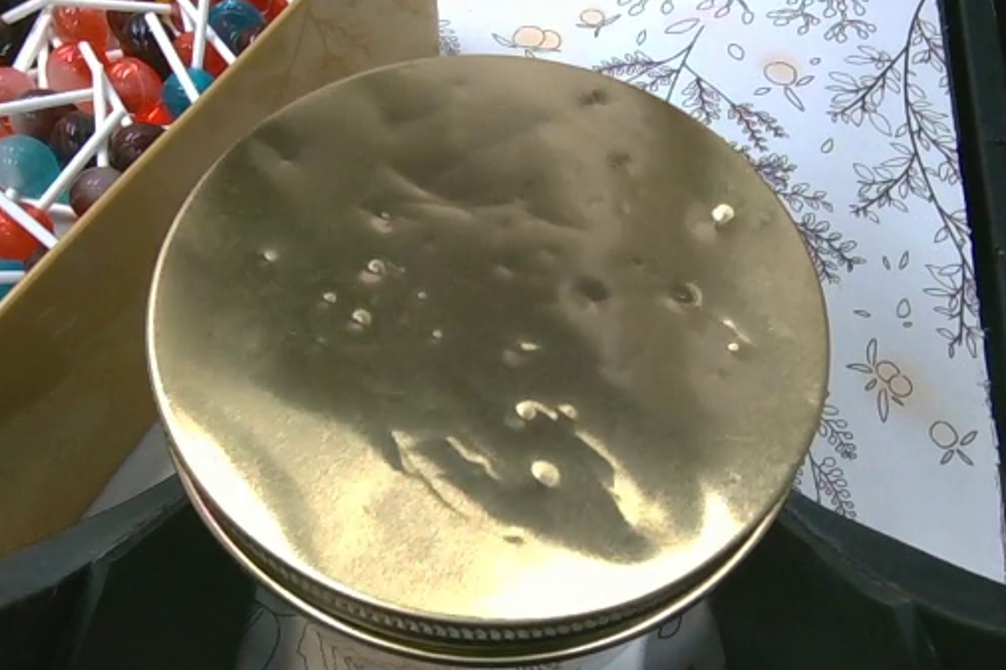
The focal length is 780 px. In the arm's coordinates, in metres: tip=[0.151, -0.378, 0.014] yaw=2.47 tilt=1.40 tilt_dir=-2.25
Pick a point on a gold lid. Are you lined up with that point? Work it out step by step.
Gold lid: at (488, 321)
Where the gripper would land if lowered vertically: (480, 461)
Gap right in the image ≈ 0.000 m
Gap up in the image ≈ -0.010 m (as if seen from straight overhead; perspective puts the point's pixel above the landing spot)
Image right, in the arm's axes = (cos(yaw), sin(yaw)) = (cos(2.47), sin(2.47)) = (-0.783, 0.622)
Image up, in the arm's axes = (-sin(yaw), cos(yaw)) = (-0.622, -0.783)
Move = gap right × image right + gap up × image up = 0.000 × (-0.783, 0.622) + (-0.010) × (-0.622, -0.783) = (0.006, 0.008) m
New position = tip + move = (0.151, -0.378) + (0.006, 0.008) = (0.157, -0.370) m
Distance to move = √(0.006² + 0.008²) = 0.010 m
Lined up (within 0.02 m)? 0.010 < 0.02, so yes
